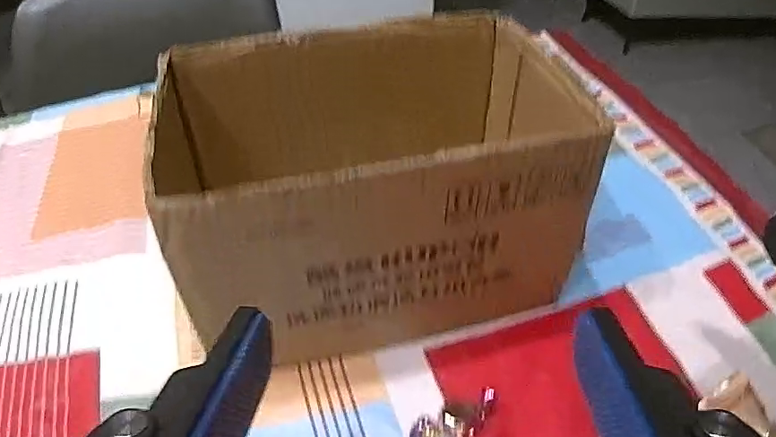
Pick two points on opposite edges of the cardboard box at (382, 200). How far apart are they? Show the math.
True size ≈ 20.0 cm
Opposite edges: (363, 28), (399, 340)
Apparent size = √((399 - 363)² + (340 - 28)²) = 314 px
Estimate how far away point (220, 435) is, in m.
0.084
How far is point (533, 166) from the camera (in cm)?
26.4
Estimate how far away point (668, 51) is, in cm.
237.2
